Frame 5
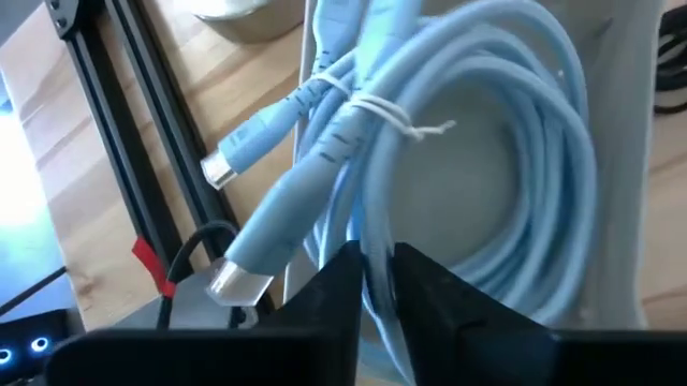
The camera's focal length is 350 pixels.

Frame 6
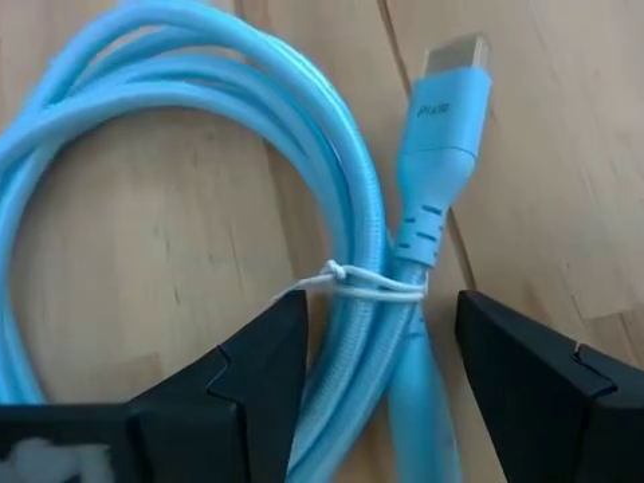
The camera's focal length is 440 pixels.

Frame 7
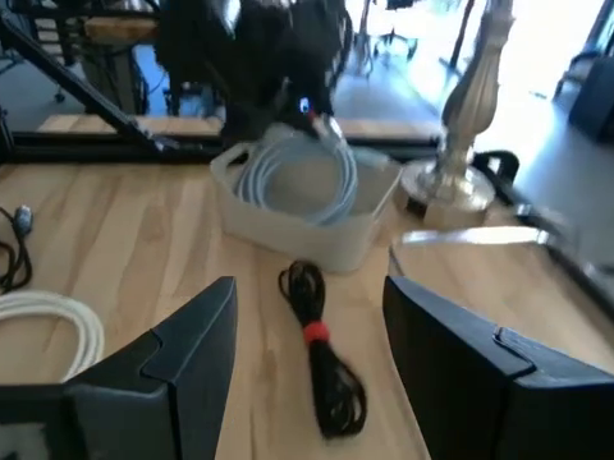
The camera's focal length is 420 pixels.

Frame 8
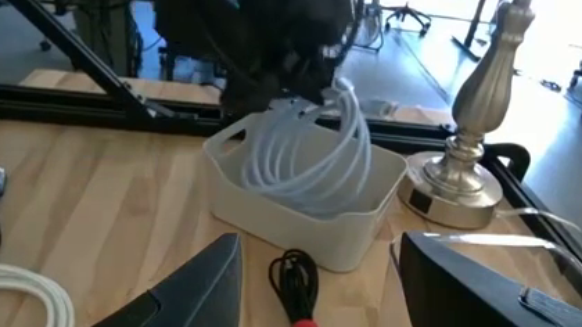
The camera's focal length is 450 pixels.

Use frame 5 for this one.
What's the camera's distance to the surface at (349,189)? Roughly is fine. 10 cm
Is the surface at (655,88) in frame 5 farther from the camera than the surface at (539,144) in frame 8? No
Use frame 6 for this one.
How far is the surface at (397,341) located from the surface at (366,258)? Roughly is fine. 2 cm
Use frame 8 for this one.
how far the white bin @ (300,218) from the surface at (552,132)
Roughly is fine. 330 cm
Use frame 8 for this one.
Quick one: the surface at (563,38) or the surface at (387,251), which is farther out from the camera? The surface at (563,38)
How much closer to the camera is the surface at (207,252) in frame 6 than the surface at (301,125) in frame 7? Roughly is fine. 32 cm
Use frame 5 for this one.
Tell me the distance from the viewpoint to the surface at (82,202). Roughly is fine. 31 cm
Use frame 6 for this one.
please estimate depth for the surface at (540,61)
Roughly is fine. 11 cm
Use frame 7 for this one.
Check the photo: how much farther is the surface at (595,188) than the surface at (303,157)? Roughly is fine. 209 cm
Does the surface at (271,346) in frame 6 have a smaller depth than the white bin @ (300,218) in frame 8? Yes
